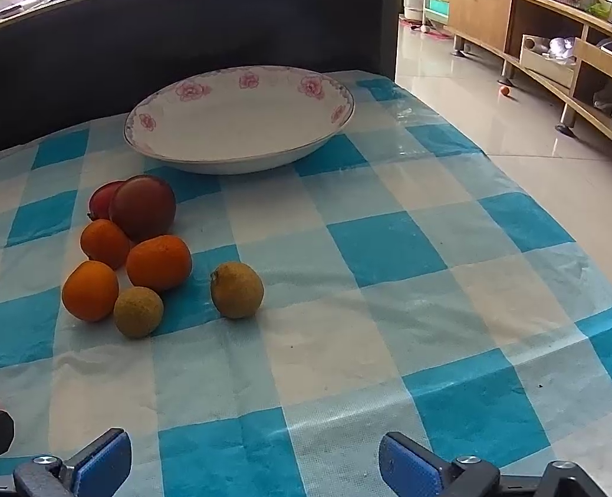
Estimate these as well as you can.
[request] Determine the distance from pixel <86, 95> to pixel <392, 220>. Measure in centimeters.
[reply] approx 31.9 centimeters
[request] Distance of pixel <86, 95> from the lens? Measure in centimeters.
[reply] Roughly 37.5 centimeters from the viewpoint.
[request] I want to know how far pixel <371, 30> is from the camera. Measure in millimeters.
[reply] That's 416 millimeters.
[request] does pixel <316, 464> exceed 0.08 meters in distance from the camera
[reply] yes
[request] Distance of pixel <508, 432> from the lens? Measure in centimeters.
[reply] It's about 15.7 centimeters away.
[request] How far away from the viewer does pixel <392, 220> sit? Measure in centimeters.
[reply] Depth: 26.0 centimeters.
